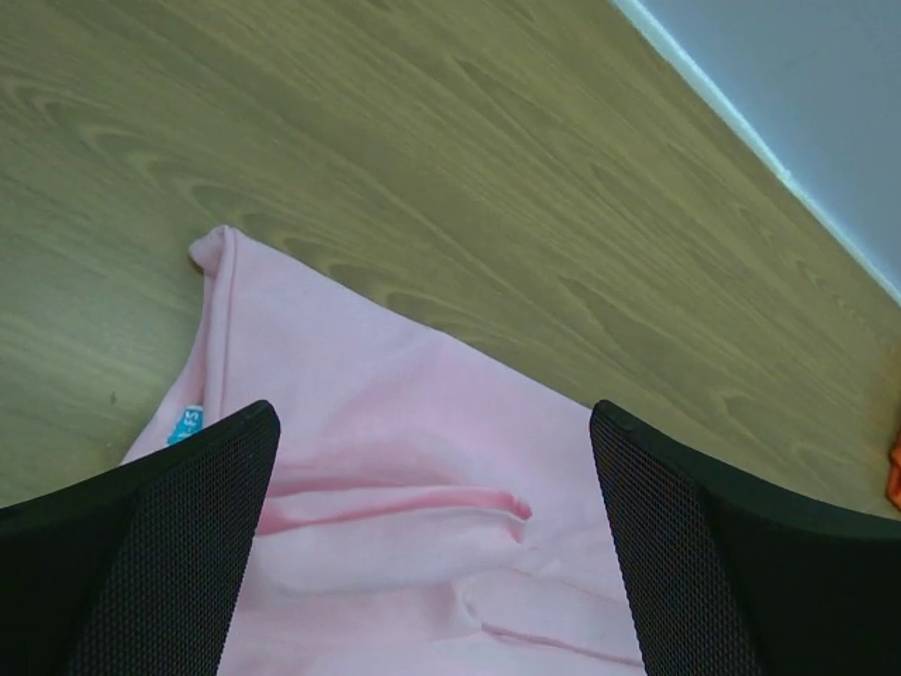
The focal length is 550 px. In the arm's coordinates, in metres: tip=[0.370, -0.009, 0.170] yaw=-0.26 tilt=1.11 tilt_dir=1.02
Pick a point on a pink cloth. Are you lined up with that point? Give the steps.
Pink cloth: at (432, 541)
Spot straight below the gripper: (301, 422)
Gap right in the image ≈ 0.058 m
Gap up in the image ≈ -0.057 m
Image right, in the arm's axes = (cos(yaw), sin(yaw)) = (cos(-0.26), sin(-0.26)) = (0.966, -0.257)
Image up, in the arm's axes = (-sin(yaw), cos(yaw)) = (0.257, 0.966)
Move = gap right · image right + gap up · image up = 0.058 · (0.966, -0.257) + (-0.057) · (0.257, 0.966) = (0.041, -0.070) m
Goal = tip + move = (0.370, -0.009) + (0.041, -0.070) = (0.411, -0.079) m
Length of the move = √(0.041² + (-0.070)²) = 0.081 m
Lined up (within 0.02 m)? 0.081 ≥ 0.02, so no
